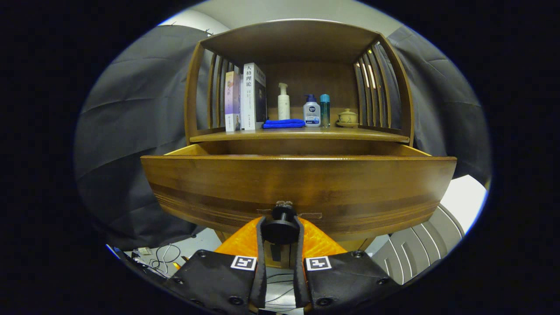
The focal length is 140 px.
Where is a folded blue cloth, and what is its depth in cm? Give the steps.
Position in the image: (283, 125)
Edge pixels: (262, 124), (305, 123)
Size in the image = √((305 − 262)² + (124 − 123)²) = 43 px
True size ≈ 13.7 cm
Distance from the camera = focal length × true size ÷ size in the image = 140 × 13.7 ÷ 43 = 44.6 cm
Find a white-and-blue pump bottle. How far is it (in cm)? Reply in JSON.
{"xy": [312, 111], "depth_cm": 46.0}
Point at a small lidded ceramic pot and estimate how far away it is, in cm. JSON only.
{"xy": [348, 117], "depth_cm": 45.8}
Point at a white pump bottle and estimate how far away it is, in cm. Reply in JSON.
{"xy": [283, 103], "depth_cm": 47.1}
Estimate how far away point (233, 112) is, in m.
0.41
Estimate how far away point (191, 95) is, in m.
0.28
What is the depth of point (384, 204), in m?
0.14
